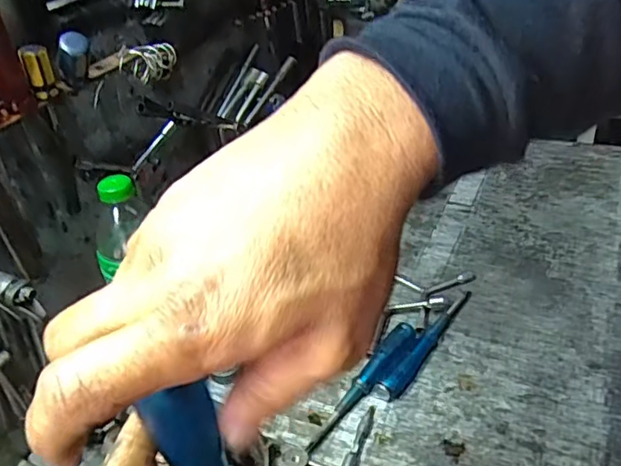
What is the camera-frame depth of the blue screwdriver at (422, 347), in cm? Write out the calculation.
Edges: (471, 292), (385, 390)
True size across the view ≈ 15.4 cm
Size in pixels = √((471 - 385)² + (390 - 292)²) = 130 px
Focal length ≈ 560 px
Distance from the camera = focal length · true size / size in pixels = 560 · 15.4 / 130 = 66.3 cm
